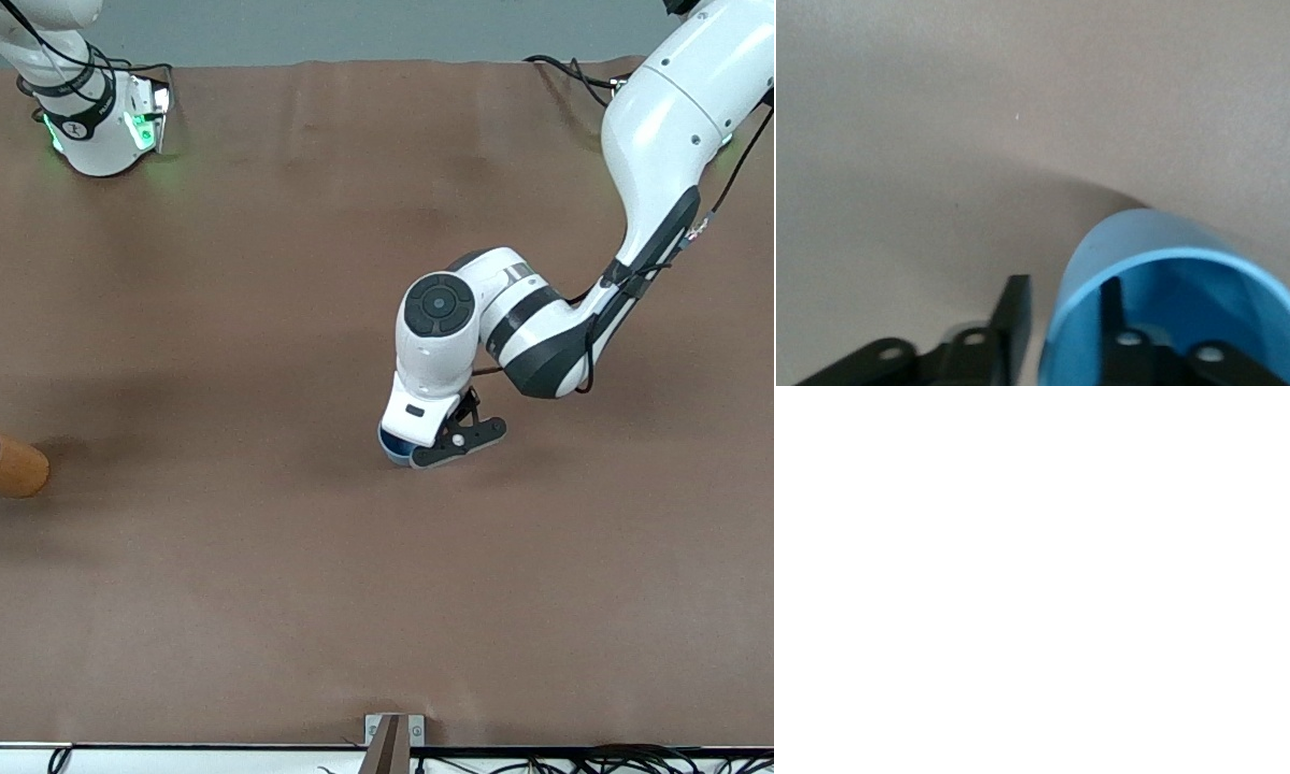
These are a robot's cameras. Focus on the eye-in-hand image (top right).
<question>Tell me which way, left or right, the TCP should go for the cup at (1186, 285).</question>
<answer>Right</answer>
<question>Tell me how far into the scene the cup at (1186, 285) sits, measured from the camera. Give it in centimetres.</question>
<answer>21.0 centimeters</answer>
